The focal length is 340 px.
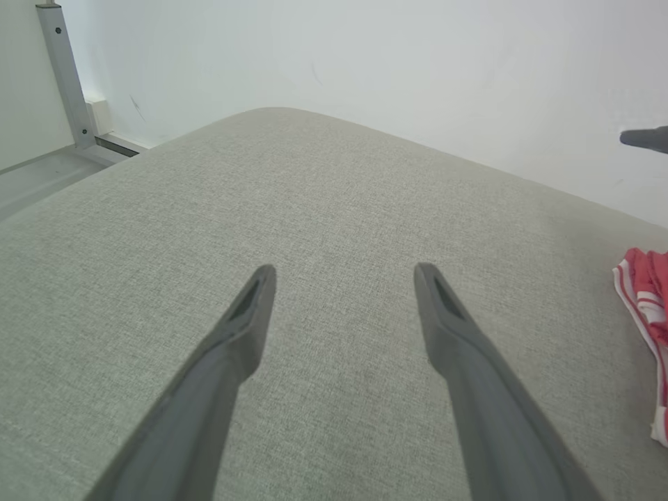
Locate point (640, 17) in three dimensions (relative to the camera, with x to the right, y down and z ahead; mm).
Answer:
(430, -329, 450)

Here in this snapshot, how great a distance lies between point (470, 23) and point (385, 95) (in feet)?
0.558

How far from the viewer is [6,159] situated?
2.311ft

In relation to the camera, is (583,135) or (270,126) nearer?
(270,126)

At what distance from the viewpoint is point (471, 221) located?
1.002 ft

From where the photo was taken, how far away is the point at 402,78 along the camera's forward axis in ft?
1.982

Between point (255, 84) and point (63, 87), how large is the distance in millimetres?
453

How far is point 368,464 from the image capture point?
0.157 metres

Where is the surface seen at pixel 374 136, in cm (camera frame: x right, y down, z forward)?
(5.5, -15.5, 46.4)

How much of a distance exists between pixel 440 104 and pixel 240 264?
52.2 cm

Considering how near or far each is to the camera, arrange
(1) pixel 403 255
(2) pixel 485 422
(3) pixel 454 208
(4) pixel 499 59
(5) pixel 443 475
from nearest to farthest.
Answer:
1. (2) pixel 485 422
2. (5) pixel 443 475
3. (1) pixel 403 255
4. (3) pixel 454 208
5. (4) pixel 499 59

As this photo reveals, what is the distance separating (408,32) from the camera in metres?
0.566

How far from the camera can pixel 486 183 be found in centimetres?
38.6

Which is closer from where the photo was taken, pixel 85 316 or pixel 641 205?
pixel 85 316

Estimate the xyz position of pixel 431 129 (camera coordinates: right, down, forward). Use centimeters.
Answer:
(18.1, -22.5, 63.1)

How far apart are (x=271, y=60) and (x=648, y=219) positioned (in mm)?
754

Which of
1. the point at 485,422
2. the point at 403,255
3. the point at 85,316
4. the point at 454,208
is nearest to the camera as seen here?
the point at 485,422

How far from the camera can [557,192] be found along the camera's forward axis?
0.407 m

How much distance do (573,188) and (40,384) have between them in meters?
0.743

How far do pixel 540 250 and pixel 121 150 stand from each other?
98.3 cm

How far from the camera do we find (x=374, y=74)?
0.617m

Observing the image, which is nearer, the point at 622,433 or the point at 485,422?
the point at 485,422

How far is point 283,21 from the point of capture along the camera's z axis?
0.625m
